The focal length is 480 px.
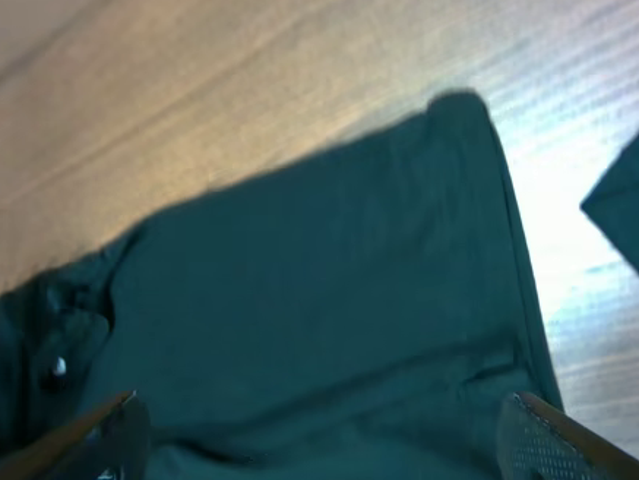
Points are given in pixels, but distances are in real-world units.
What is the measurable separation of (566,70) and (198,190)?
29.9 centimetres

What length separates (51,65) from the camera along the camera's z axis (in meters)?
0.549

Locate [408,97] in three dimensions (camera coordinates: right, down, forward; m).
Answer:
(0.063, -0.101, 0.336)

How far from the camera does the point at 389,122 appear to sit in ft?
1.122

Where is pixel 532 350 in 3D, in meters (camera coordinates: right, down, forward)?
(0.129, 0.067, 0.284)

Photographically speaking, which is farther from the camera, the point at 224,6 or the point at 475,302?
the point at 224,6

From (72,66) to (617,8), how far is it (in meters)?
0.522

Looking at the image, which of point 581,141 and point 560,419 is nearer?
point 560,419

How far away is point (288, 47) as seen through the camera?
390mm

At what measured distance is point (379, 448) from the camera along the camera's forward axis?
32.4 centimetres

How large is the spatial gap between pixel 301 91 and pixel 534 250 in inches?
8.37

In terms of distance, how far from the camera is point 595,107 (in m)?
0.279

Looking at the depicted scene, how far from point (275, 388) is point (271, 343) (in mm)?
35

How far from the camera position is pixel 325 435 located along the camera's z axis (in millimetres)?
344

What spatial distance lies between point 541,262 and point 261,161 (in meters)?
0.226

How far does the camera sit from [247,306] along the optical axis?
1.275 ft

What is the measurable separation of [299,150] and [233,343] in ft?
0.547

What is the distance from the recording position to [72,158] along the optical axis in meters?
0.516

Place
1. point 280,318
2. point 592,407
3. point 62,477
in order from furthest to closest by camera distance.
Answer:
point 280,318 > point 592,407 > point 62,477

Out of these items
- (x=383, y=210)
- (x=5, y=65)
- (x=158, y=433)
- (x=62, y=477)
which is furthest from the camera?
(x=5, y=65)

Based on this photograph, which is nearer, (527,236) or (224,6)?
(527,236)

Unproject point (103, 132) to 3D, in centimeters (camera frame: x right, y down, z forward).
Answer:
(-22.6, -11.2, 49.5)

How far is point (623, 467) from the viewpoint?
62 mm
